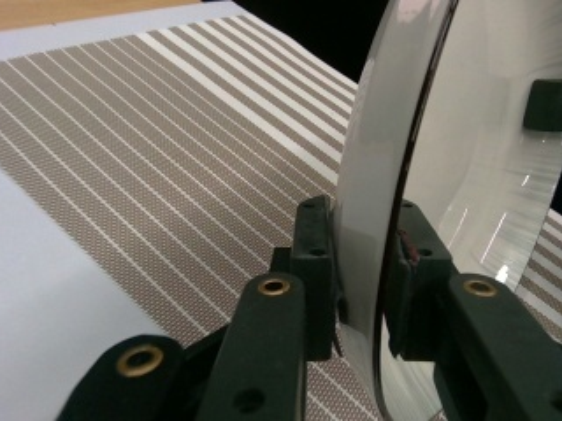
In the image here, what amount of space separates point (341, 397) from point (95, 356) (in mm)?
113

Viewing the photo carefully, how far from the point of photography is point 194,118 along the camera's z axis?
0.944 ft

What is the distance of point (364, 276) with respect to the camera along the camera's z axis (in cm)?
7.4

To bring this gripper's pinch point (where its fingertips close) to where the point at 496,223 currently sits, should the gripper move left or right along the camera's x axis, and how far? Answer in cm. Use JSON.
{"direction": "right", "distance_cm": 9.9}

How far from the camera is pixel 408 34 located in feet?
0.216

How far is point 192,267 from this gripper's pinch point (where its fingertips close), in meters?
0.120

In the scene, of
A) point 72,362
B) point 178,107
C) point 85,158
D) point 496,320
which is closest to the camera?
point 496,320

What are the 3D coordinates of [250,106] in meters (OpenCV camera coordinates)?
(-0.024, -0.085, 0.313)

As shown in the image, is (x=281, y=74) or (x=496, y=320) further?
(x=281, y=74)

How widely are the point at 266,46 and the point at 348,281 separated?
356 millimetres

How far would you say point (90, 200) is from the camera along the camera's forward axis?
223 millimetres

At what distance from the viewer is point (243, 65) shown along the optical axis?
35.1cm

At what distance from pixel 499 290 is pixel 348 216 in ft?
0.106

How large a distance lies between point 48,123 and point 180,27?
174mm

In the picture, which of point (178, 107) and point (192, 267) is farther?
point (178, 107)

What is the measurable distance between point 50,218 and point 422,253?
202mm

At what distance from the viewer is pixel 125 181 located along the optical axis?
0.778ft

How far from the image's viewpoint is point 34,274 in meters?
0.190

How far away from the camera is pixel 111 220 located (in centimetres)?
21.8

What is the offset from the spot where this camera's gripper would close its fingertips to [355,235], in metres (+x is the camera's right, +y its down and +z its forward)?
(-0.005, -0.002, -0.036)

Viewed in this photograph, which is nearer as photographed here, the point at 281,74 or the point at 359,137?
the point at 359,137

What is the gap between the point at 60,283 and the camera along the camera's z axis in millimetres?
190

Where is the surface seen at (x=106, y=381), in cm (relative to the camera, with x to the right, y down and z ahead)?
(-2.5, 2.5, 5.7)

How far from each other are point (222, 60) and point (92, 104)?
0.124m

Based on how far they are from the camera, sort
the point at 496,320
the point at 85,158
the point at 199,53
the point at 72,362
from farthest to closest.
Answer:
1. the point at 199,53
2. the point at 85,158
3. the point at 72,362
4. the point at 496,320

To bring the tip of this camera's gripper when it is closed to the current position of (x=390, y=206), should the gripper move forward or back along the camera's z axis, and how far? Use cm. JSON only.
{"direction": "back", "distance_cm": 4.5}

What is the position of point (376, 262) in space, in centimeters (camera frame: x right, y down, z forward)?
(1.8, 1.0, 7.0)
